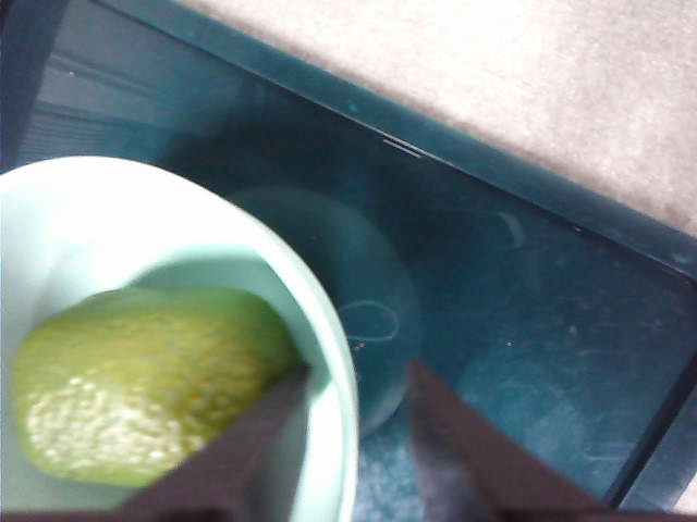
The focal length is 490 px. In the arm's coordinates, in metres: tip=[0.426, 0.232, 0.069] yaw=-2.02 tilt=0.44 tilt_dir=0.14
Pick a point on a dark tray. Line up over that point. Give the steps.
Dark tray: at (546, 298)
Spot straight below the gripper: (361, 377)
Offset right in the picture ≈ 0.046 m
Offset up in the picture ≈ 0.019 m
Picture right, in the arm's axes = (cos(yaw), sin(yaw)) = (cos(-2.02), sin(-2.02)) = (-0.434, -0.901)
Picture up, in the arm's axes = (-sin(yaw), cos(yaw)) = (0.901, -0.434)
Move = offset right × picture right + offset up × picture up = 0.046 × (-0.434, -0.901) + 0.019 × (0.901, -0.434) = (-0.003, -0.050) m
New position = tip + move = (0.426, 0.232) + (-0.003, -0.050) = (0.423, 0.182) m
Length of the move = √((-0.003)² + (-0.050)²) = 0.050 m
Lined up before moving (within 0.02 m)? 0.050 ≥ 0.02, so no
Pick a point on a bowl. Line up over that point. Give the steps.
Bowl: at (93, 225)
Spot straight below the gripper: (361, 377)
Offset right in the picture ≈ -0.067 m
Offset up in the picture ≈ 0.038 m
Picture right, in the arm's axes = (cos(yaw), sin(yaw)) = (cos(-2.02), sin(-2.02)) = (-0.434, -0.901)
Picture up, in the arm's axes = (-sin(yaw), cos(yaw)) = (0.901, -0.434)
Move = offset right × picture right + offset up × picture up = -0.067 × (-0.434, -0.901) + 0.038 × (0.901, -0.434) = (0.063, 0.044) m
New position = tip + move = (0.426, 0.232) + (0.063, 0.044) = (0.489, 0.276) m
Length of the move = √(0.063² + 0.044²) = 0.077 m
Lined up before moving (within 0.02 m)? 0.077 ≥ 0.02, so no
